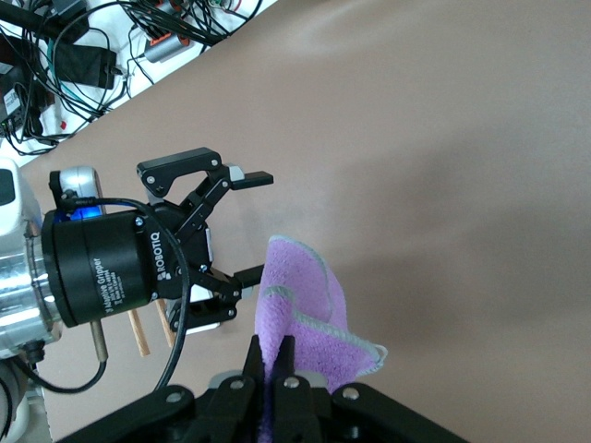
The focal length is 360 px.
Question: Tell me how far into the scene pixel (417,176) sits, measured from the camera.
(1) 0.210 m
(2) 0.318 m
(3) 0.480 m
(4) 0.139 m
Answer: (3) 0.480 m

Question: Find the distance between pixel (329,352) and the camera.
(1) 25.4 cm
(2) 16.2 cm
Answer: (2) 16.2 cm

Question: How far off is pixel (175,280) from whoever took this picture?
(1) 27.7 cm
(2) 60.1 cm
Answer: (1) 27.7 cm

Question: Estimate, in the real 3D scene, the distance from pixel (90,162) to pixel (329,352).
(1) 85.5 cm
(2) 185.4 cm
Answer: (1) 85.5 cm

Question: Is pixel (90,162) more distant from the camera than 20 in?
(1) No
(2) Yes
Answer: (2) Yes

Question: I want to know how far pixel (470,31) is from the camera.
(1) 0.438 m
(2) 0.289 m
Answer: (1) 0.438 m

